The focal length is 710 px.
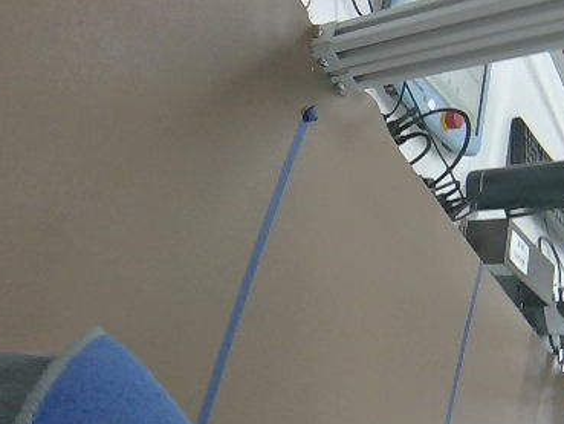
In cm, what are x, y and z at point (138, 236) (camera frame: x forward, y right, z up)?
(49.5, -10.0, -1.7)

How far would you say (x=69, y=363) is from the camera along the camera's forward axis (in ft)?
0.715

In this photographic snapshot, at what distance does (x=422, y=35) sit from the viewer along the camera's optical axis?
0.609 meters

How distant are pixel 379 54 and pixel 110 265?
1.027ft

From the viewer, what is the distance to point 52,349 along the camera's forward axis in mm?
434

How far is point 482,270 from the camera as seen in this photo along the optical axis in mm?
956

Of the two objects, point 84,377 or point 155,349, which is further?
point 155,349

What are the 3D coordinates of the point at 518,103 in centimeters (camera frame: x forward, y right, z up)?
(138.7, 45.1, 20.5)

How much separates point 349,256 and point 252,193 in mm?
153

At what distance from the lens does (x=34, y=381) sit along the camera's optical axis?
21.8cm

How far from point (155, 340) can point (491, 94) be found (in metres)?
0.960

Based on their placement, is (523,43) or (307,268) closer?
(523,43)

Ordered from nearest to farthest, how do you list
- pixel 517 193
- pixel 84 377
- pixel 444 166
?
pixel 84 377 < pixel 444 166 < pixel 517 193

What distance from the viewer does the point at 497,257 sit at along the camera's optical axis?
111.8cm

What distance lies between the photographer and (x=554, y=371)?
45.67 inches

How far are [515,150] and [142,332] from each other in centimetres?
100.8

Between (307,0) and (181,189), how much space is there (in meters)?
0.411

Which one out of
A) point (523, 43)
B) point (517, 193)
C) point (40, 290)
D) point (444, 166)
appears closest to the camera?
point (40, 290)

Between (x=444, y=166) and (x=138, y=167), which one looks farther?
(x=444, y=166)

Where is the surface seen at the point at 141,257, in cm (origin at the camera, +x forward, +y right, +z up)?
(49.5, -9.8, -3.2)

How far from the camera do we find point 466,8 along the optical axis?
57.2cm

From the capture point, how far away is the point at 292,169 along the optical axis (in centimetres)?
64.2

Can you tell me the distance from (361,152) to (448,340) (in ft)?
0.917
